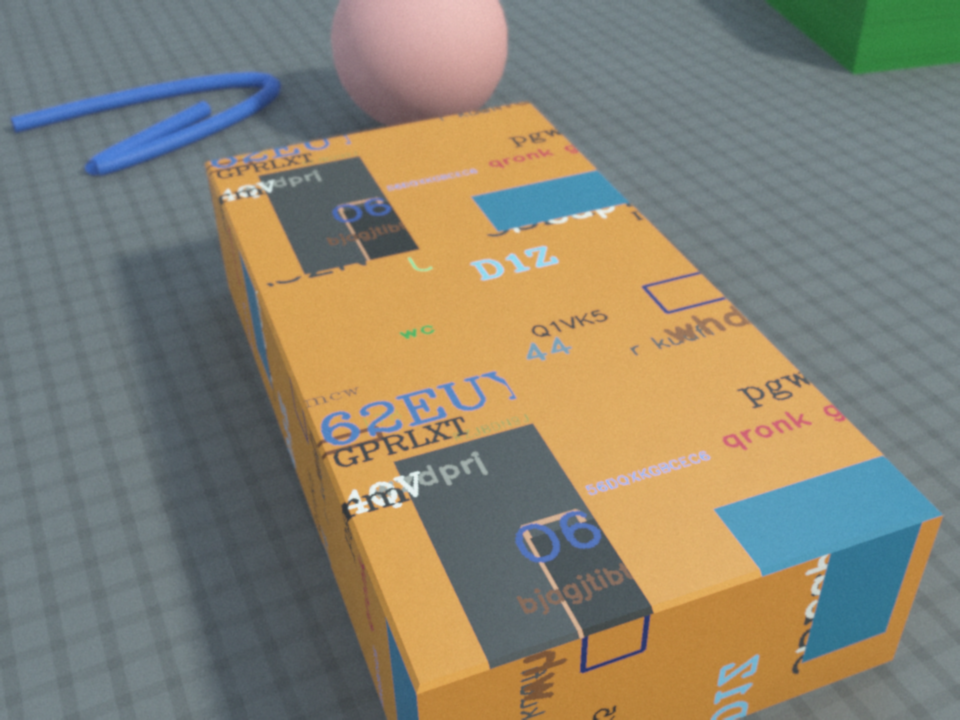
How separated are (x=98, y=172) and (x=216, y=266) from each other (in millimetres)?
71

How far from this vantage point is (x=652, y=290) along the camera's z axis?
219 millimetres

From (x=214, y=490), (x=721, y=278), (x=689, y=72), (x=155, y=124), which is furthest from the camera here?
(x=689, y=72)

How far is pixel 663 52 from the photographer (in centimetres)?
41.1

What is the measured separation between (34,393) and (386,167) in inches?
3.93

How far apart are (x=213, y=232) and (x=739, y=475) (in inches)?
7.51

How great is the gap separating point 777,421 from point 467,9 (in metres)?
0.190

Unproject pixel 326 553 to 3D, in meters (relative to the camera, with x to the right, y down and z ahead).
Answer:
(-0.031, 0.039, 0.217)

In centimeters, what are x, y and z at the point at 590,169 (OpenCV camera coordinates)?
(2.6, -4.6, 26.0)

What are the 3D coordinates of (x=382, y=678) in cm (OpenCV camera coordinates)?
(-1.6, 5.2, 17.8)

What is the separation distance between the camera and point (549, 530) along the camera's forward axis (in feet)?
0.552

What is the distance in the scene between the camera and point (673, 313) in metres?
0.213

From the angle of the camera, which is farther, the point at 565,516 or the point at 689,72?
the point at 689,72

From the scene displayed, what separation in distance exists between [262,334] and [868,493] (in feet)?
0.414

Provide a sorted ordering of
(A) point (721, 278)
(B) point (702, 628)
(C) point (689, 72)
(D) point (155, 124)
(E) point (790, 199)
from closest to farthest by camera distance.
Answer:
(B) point (702, 628)
(A) point (721, 278)
(E) point (790, 199)
(D) point (155, 124)
(C) point (689, 72)

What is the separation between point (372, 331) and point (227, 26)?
0.278 metres

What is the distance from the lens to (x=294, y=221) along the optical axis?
243 mm

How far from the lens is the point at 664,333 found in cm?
20.8

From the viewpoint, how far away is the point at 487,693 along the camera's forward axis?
15.2 cm

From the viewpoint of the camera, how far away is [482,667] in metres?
0.149

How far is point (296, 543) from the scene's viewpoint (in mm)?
219

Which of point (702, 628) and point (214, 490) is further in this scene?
point (214, 490)

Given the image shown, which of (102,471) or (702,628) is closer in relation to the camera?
(702,628)
